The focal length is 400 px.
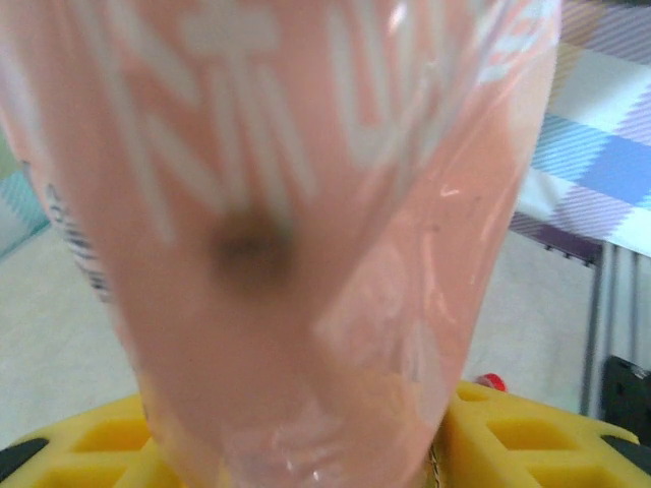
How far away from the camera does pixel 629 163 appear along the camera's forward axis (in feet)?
1.77

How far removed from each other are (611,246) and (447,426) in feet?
2.31

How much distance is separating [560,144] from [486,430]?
622 millimetres

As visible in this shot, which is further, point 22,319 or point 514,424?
point 22,319

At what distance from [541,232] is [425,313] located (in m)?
0.71

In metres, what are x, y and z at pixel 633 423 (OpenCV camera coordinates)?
(0.332, 0.189, 0.419)

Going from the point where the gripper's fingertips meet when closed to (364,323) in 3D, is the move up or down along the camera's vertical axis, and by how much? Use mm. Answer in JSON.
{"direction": "up", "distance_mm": 24}

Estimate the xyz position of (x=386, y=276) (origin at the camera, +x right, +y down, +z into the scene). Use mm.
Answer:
(9, 4, 57)

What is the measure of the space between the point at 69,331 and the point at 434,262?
51.3cm

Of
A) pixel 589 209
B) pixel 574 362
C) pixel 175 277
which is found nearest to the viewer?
pixel 175 277

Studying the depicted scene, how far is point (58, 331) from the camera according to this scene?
45.8cm

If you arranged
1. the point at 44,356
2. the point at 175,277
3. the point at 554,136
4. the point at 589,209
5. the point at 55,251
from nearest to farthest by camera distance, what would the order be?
the point at 175,277
the point at 44,356
the point at 55,251
the point at 554,136
the point at 589,209

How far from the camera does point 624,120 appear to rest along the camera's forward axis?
1.676ft

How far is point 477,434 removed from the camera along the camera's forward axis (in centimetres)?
6.4

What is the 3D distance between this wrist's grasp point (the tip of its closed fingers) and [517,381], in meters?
0.46

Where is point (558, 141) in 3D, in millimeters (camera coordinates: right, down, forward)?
(342, -148, 566)

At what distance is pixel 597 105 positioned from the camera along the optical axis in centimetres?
51.4

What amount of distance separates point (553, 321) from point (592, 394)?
97mm

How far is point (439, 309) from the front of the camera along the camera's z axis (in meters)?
0.06

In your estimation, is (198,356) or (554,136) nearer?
(198,356)

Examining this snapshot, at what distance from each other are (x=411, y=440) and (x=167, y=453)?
0.04m

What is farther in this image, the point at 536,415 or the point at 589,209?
the point at 589,209

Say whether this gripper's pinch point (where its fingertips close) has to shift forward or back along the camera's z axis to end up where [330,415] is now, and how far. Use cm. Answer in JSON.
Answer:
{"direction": "back", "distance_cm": 3.9}

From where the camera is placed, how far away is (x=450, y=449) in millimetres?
72

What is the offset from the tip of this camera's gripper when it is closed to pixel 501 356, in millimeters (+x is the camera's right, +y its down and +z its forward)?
(223, 101, 395)

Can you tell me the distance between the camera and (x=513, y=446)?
0.222 ft

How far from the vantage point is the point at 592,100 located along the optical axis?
0.51 meters
